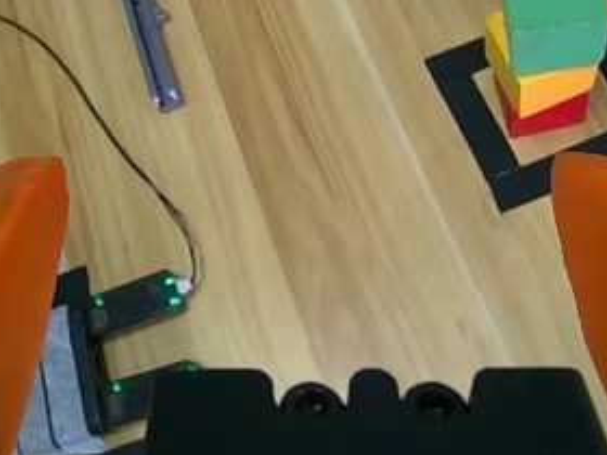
Along the viewing direction, how far away is the spot at pixel (174, 128)? Answer: ~512mm
How much more distant than the spot at pixel (423, 217) is the spot at pixel (181, 33)? Answer: ~71mm
What's the distance to the spot at pixel (339, 373) from the camera position? Answer: ~447mm
depth from camera for the spot at pixel (445, 128) Answer: ~472mm
Depth check: which is nearer the camera, the spot at pixel (302, 102) or the spot at pixel (530, 388)? Answer: the spot at pixel (530, 388)
Estimate the real-world distance between the spot at pixel (174, 128) and the spot at pixel (339, 373). Answer: ~178mm
